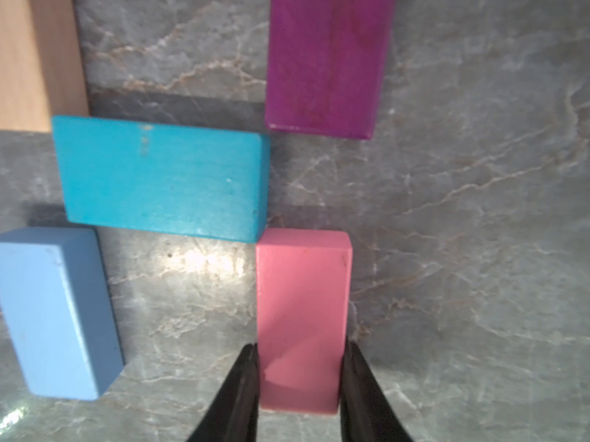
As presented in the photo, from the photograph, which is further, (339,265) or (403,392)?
(403,392)

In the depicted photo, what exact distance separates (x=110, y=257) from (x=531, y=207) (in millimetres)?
148

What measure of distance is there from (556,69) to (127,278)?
0.154m

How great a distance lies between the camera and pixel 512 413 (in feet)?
0.341

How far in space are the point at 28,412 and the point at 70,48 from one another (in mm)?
155

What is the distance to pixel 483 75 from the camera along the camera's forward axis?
73 mm

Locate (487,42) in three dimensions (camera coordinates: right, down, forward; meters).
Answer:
(0.054, -0.046, 0.070)

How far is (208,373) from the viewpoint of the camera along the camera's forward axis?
10.9 centimetres

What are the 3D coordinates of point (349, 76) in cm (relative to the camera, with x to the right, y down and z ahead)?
(1.4, -3.3, 6.3)

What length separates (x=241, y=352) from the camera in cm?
8.9

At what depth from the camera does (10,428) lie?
0.128 m

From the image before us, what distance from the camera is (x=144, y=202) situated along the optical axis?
76mm

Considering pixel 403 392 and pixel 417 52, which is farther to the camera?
pixel 403 392

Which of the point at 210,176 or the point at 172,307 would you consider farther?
the point at 172,307

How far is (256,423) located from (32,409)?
118 millimetres

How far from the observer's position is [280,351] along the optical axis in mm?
84

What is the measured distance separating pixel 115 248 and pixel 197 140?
5.8 cm

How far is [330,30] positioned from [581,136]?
0.080 m

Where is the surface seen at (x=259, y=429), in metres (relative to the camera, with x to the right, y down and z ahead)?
(-0.016, 0.087, 0.116)

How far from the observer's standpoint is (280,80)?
0.064 m

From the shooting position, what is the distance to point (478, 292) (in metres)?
0.091
